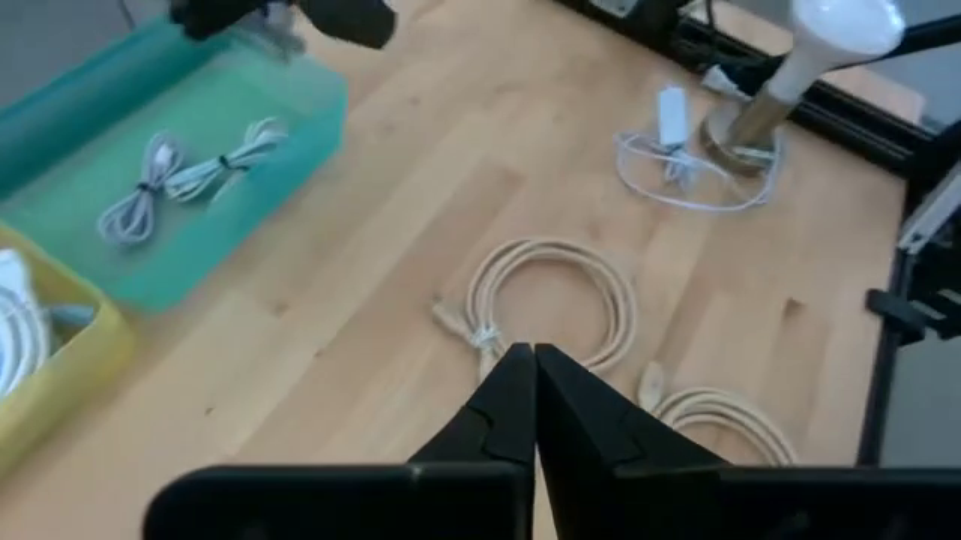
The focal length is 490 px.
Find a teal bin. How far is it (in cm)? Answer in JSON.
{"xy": [165, 83], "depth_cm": 47.0}
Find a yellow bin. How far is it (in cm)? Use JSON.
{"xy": [84, 365], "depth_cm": 32.0}
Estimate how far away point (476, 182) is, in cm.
48.5
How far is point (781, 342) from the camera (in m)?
0.452
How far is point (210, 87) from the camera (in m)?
0.486
